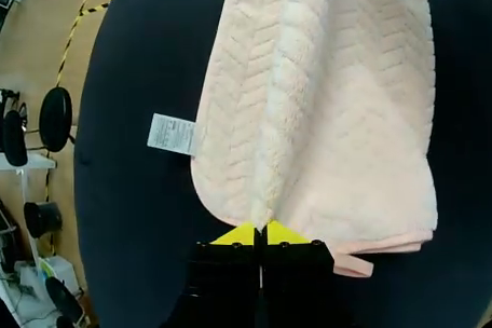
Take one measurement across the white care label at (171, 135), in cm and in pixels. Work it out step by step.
Actual size: about 3.2 cm
Edge pixels: (169, 150), (176, 117)
Size in the image = sqrt((176 - 169)^2 + (150 - 117)^2) = 34 px
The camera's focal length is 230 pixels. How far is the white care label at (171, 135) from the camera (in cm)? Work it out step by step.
Depth = focal length * actual size / size in the image = 230 * 3.2 / 34 = 21.6 cm
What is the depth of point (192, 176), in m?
0.21
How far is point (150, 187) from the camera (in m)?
0.22
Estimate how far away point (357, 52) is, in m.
0.17
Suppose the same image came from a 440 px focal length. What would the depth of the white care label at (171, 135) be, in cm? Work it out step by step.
Depth = focal length * actual size / size in the image = 440 * 3.2 / 34 = 41.4 cm
